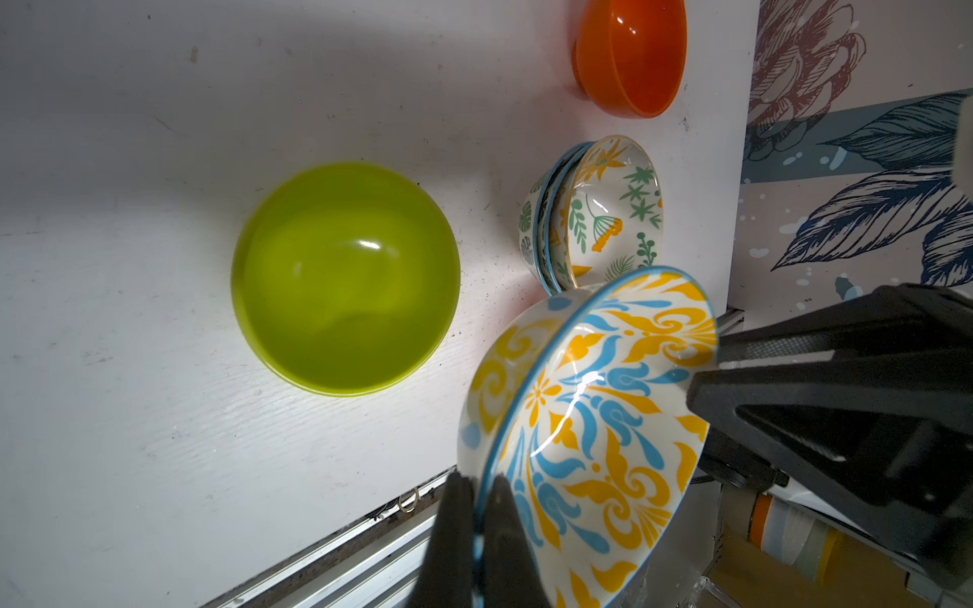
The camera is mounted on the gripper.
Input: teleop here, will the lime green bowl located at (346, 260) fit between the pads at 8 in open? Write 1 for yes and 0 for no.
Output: 1
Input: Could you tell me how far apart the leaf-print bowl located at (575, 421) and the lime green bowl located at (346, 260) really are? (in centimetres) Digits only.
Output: 15.6
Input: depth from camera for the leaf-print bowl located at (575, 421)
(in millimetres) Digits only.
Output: 160
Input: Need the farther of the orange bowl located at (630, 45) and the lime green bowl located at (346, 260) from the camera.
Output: orange bowl
